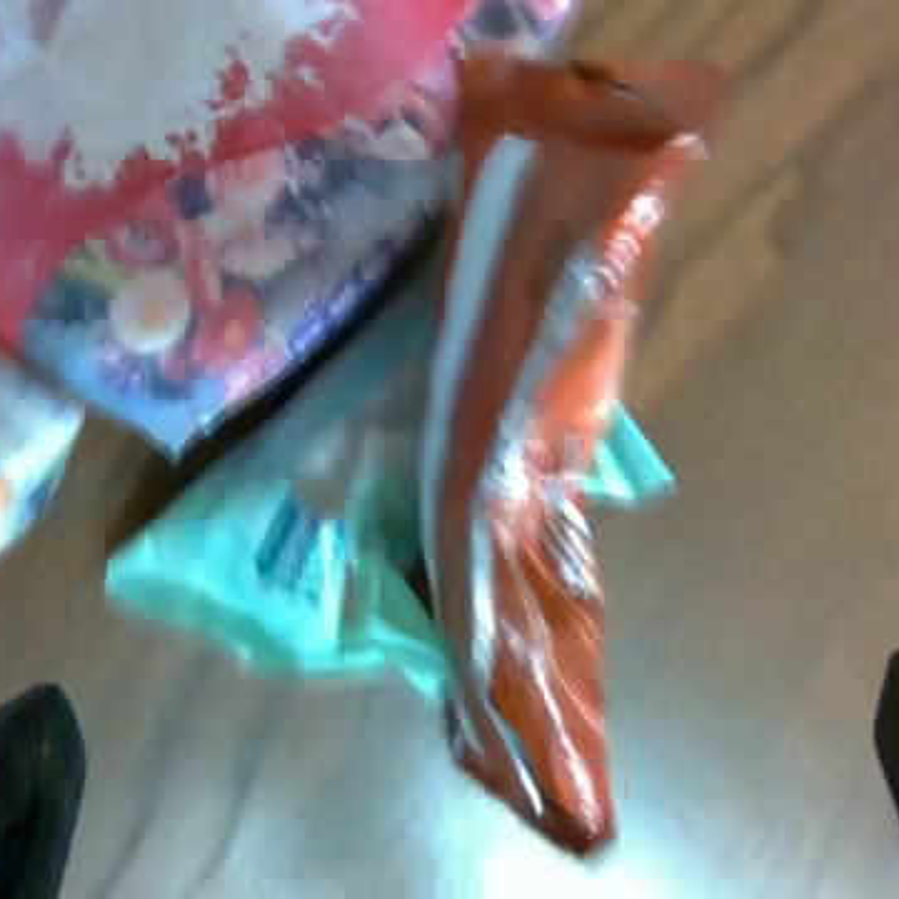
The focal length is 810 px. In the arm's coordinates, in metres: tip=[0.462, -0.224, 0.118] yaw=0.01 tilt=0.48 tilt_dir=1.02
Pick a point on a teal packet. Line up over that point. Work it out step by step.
Teal packet: pixel (290, 563)
Spot straight below the gripper: (360, 607)
Error right in the picture ≈ -0.014 m
Error up in the picture ≈ 0.009 m
Picture right, in the arm's axes = (cos(yaw), sin(yaw)) = (cos(0.01), sin(0.01)) = (1.000, 0.010)
Picture up, in the arm's axes = (-sin(yaw), cos(yaw)) = (-0.010, 1.000)
Move = error right × picture right + error up × picture up = -0.014 × (1.000, 0.010) + 0.009 × (-0.010, 1.000) = (-0.014, 0.009) m
Target = tip + move = (0.462, -0.224) + (-0.014, 0.009) = (0.448, -0.215) m
Distance to move = √((-0.014)² + 0.009²) = 0.017 m
Already lined up (within 0.02 m)? 0.017 < 0.02, so yes
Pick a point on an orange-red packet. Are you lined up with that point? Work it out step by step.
Orange-red packet: pixel (525, 500)
Spot straight below the gripper: (360, 607)
Error right in the picture ≈ 0.028 m
Error up in the picture ≈ 0.023 m
Picture right, in the arm's axes = (cos(yaw), sin(yaw)) = (cos(0.01), sin(0.01)) = (1.000, 0.010)
Picture up, in the arm's axes = (-sin(yaw), cos(yaw)) = (-0.010, 1.000)
Move = error right × picture right + error up × picture up = 0.028 × (1.000, 0.010) + 0.023 × (-0.010, 1.000) = (0.028, 0.023) m
Target = tip + move = (0.462, -0.224) + (0.028, 0.023) = (0.490, -0.201) m
Distance to move = √(0.028² + 0.023²) = 0.036 m
Lined up (within 0.02 m)? 0.036 ≥ 0.02, so no
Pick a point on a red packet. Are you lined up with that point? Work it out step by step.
Red packet: pixel (141, 151)
Spot straight below the gripper: (360, 607)
Error right in the picture ≈ -0.040 m
Error up in the picture ≈ 0.082 m
Picture right, in the arm's axes = (cos(yaw), sin(yaw)) = (cos(0.01), sin(0.01)) = (1.000, 0.010)
Picture up, in the arm's axes = (-sin(yaw), cos(yaw)) = (-0.010, 1.000)
Move = error right × picture right + error up × picture up = -0.040 × (1.000, 0.010) + 0.082 × (-0.010, 1.000) = (-0.041, 0.082) m
Target = tip + move = (0.462, -0.224) + (-0.041, 0.082) = (0.421, -0.142) m
Distance to move = √((-0.041)² + 0.082²) = 0.092 m
Lined up (within 0.02 m)? 0.092 ≥ 0.02, so no
